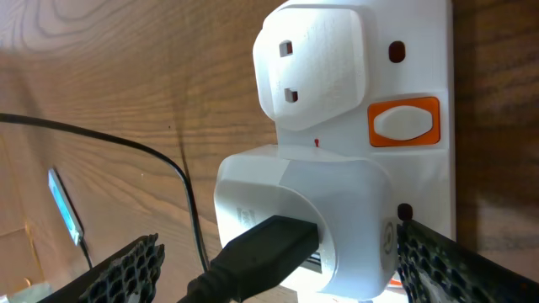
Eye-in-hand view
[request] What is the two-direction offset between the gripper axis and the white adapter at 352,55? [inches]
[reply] right 1.1 inches and up 2.4 inches
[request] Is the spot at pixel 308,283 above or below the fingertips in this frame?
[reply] below
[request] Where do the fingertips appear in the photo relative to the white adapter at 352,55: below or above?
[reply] below
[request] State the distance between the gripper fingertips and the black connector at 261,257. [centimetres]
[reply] about 3.2 centimetres
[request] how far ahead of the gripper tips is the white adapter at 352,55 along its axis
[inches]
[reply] about 1.0 inches
